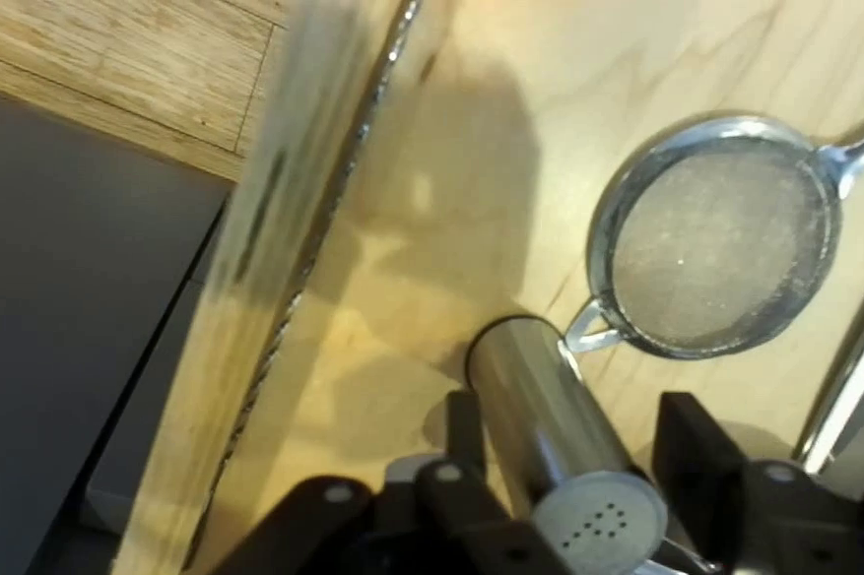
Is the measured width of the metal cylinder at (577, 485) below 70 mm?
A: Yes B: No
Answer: A
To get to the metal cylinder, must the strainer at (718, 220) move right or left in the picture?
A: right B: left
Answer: B
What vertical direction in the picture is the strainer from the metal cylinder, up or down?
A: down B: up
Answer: B
